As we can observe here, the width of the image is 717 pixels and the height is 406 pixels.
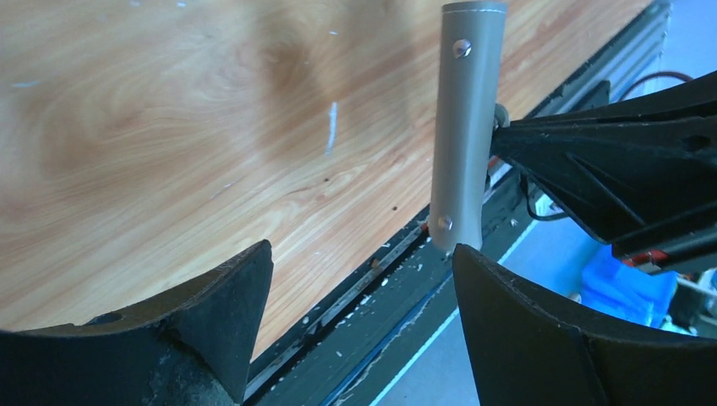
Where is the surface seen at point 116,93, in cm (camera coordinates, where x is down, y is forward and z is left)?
(-4.9, 15.6, 10.8)

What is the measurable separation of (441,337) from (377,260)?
163 mm

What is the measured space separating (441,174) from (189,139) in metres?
0.12

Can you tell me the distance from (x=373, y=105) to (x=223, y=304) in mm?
183

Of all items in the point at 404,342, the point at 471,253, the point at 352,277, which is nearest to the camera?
the point at 471,253

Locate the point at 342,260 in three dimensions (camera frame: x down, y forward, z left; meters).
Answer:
(0.040, 0.276, 0.017)

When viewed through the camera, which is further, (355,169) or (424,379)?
(424,379)

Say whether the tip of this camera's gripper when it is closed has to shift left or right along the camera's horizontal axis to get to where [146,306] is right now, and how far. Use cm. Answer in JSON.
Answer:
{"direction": "left", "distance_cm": 4.8}

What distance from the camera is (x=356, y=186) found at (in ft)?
0.86

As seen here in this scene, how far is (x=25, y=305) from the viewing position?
160 millimetres

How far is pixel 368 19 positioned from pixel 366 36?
0.033 ft

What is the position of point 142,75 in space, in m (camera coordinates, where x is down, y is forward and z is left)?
(-0.058, 0.160, 0.099)

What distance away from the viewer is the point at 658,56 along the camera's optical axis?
0.58 m

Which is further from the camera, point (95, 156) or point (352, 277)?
point (352, 277)

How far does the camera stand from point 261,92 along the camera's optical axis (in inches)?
7.75

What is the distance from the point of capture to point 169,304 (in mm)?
83

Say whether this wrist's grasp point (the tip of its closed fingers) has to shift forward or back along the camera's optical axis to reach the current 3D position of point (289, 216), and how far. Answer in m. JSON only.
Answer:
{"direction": "forward", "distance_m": 0.084}

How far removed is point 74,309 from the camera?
17.3 cm

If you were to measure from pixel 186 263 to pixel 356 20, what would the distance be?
6.76 inches

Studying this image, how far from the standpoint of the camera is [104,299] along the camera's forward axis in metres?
0.18

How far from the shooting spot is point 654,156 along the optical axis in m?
0.15

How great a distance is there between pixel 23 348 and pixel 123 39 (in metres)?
0.15

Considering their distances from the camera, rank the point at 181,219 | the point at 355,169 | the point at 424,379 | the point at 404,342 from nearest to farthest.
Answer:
the point at 181,219 → the point at 355,169 → the point at 404,342 → the point at 424,379

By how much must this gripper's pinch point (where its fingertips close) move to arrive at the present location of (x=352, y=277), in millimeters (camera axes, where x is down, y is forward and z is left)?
(39, 143, 9)

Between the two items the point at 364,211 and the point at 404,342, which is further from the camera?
the point at 404,342

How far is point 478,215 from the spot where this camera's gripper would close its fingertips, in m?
0.06

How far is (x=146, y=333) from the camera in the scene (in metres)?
0.06
